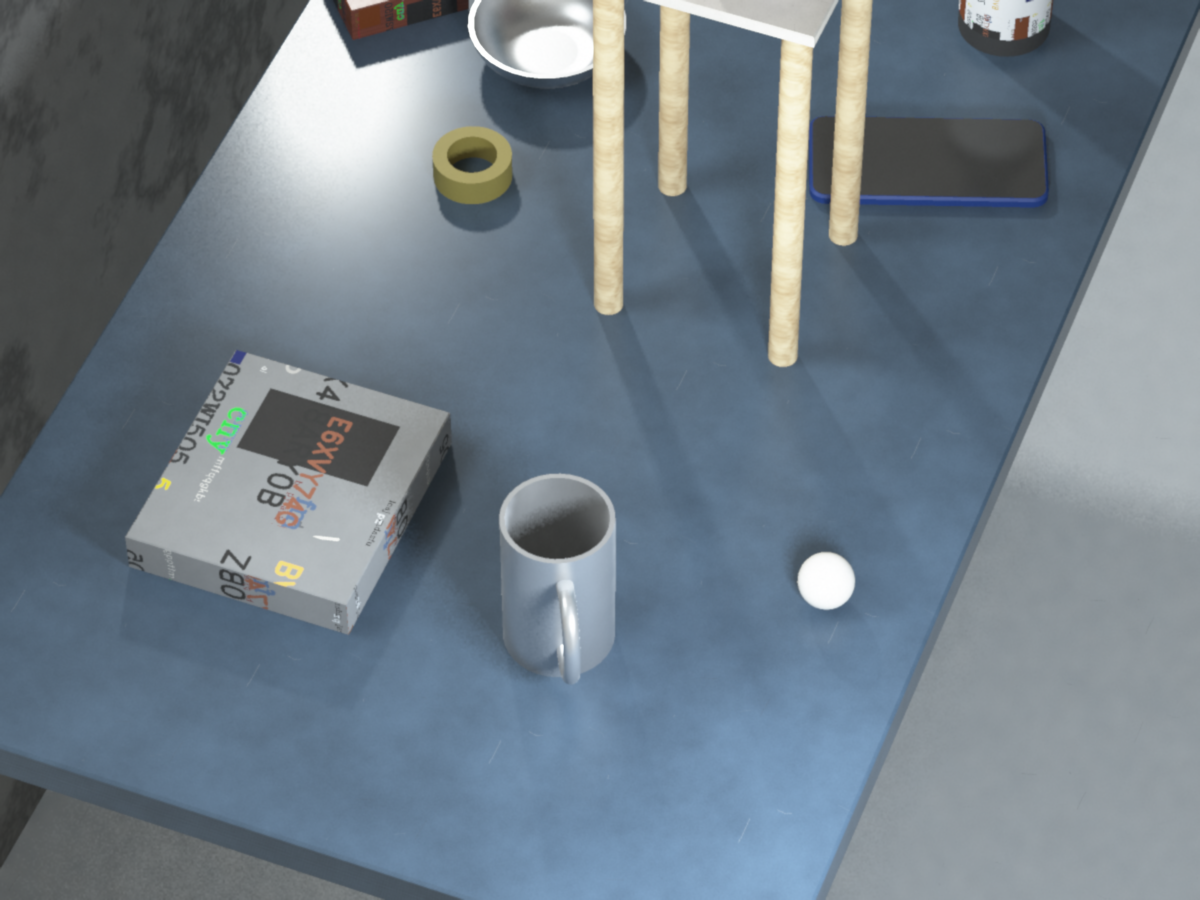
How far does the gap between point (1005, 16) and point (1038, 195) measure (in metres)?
0.137

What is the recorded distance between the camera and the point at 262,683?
2498 mm

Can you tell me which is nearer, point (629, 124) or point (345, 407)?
point (345, 407)

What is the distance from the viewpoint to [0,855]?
132.26 inches

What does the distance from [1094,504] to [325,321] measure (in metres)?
1.099

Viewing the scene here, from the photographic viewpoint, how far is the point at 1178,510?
3599 millimetres

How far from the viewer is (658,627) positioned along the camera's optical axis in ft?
8.282

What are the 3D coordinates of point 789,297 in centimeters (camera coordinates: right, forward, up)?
(11.4, 260.7, 9.2)

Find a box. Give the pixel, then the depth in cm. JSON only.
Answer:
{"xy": [290, 491], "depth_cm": 255.3}

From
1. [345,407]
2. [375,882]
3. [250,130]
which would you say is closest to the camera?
[375,882]

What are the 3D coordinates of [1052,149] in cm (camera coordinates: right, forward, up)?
(29.0, 277.4, 19.3)

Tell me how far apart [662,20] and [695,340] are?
7.79 inches

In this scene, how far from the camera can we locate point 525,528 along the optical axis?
248.5cm

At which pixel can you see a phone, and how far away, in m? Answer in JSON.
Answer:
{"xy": [939, 161], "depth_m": 2.756}

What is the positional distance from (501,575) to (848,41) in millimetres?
393

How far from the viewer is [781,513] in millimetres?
2580

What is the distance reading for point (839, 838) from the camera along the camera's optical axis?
2428mm

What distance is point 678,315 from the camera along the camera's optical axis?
2.682 metres

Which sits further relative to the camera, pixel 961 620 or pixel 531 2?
pixel 961 620
